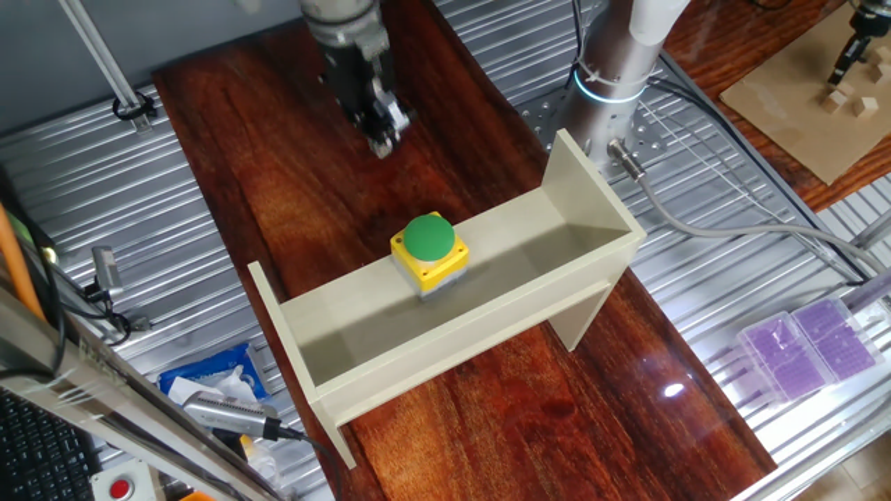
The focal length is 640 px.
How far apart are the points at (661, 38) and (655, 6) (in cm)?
10.3
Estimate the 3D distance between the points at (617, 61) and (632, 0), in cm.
12.3
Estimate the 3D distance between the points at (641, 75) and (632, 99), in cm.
5.7
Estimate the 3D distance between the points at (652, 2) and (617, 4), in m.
0.06
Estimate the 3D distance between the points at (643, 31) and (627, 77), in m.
0.10
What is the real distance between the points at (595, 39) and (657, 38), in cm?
9.4
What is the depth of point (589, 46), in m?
1.02
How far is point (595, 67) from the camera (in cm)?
103.3
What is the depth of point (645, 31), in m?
0.94
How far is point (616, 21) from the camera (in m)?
0.95
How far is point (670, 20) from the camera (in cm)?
94.0
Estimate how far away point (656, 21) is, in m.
0.92
